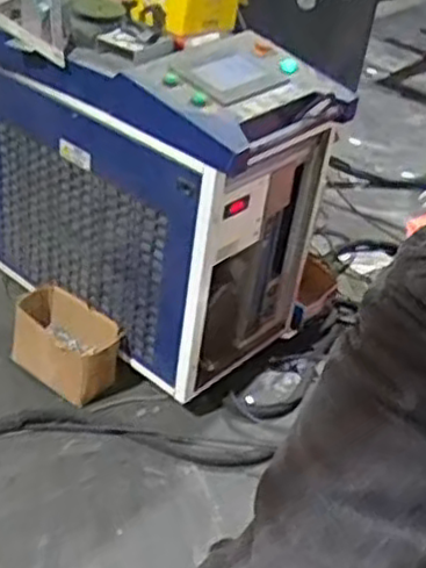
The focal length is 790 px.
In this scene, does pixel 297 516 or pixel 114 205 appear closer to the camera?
pixel 297 516

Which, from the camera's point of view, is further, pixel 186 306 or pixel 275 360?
pixel 275 360

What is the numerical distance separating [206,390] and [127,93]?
2.213 ft

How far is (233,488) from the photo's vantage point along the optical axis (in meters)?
1.566

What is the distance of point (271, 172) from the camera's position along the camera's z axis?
1588 millimetres

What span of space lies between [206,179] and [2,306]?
2.605 feet

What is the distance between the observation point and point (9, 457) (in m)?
1.606

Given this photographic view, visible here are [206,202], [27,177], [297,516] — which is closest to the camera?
[297,516]

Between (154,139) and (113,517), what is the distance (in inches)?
28.44

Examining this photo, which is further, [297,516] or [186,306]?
[186,306]

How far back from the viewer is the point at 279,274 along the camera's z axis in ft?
6.060

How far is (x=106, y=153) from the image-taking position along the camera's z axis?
1591 millimetres

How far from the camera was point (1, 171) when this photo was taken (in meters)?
1.887

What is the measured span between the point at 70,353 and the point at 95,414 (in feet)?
0.498

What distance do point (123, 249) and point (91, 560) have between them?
0.626 metres

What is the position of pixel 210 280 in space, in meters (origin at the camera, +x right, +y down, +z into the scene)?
(-0.005, -0.007, 1.613)

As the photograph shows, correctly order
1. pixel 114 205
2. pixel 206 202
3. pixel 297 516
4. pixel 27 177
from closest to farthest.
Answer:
1. pixel 297 516
2. pixel 206 202
3. pixel 114 205
4. pixel 27 177

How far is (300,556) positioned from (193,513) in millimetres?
1176

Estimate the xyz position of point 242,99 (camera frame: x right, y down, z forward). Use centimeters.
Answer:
(5.4, -34.7, 149.5)

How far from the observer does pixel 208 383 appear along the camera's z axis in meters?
1.760

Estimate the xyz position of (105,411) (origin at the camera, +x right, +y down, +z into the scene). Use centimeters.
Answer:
(-23.7, 28.0, 173.0)

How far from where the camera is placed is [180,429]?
5.627ft

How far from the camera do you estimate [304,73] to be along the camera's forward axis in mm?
1641
